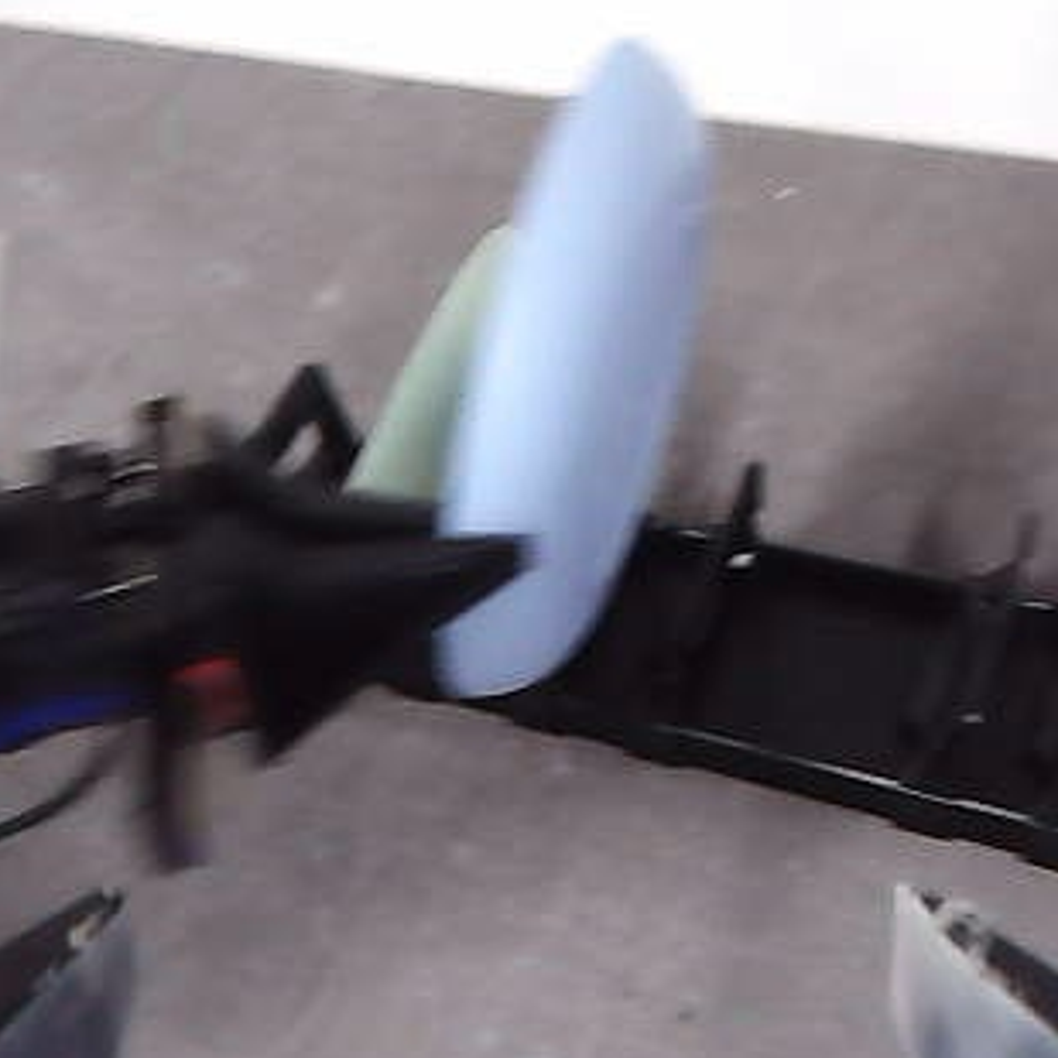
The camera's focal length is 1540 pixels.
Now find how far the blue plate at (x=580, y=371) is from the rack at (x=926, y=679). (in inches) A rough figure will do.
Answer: The estimated distance from the blue plate at (x=580, y=371) to the rack at (x=926, y=679) is 11 inches.
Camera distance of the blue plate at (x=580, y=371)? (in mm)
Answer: In camera coordinates, the blue plate at (x=580, y=371) has a depth of 425 millimetres.
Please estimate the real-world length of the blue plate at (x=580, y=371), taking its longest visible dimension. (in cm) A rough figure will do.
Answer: The object referred to as the blue plate at (x=580, y=371) is roughly 20 centimetres long.
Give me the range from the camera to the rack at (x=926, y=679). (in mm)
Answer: From where the picture was taken, the rack at (x=926, y=679) is about 636 millimetres away.
